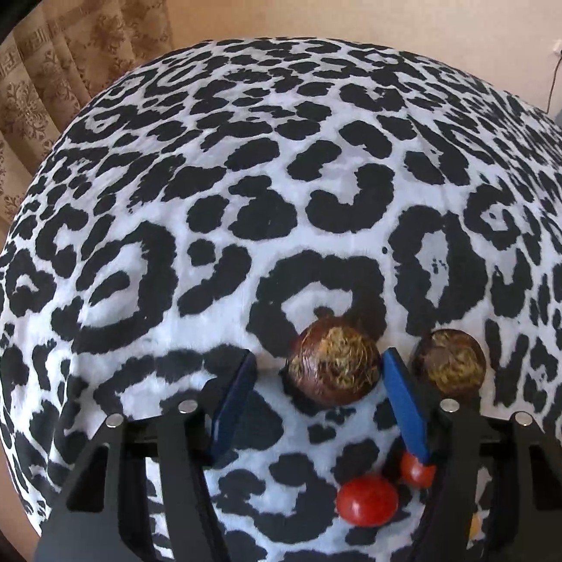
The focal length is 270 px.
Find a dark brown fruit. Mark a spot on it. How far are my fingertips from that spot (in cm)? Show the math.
Where the fingertips would meet: at (317, 355), depth ≈ 13.1 cm
Dark brown fruit: at (334, 365), depth ≈ 10.5 cm
Forward = object depth - fingertip depth = 10.5 - 13.1 = -2.6 cm
Right of the fingertips ≈ 0.7 cm
Down from the fingertips ≈ -0.2 cm
Total distance = √(forward² + right² + down²) = √((-2.6)² + 0.7² + (-0.2)²) = 2.7 cm
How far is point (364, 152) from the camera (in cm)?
15.7
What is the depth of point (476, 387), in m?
0.111
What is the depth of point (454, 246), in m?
0.146
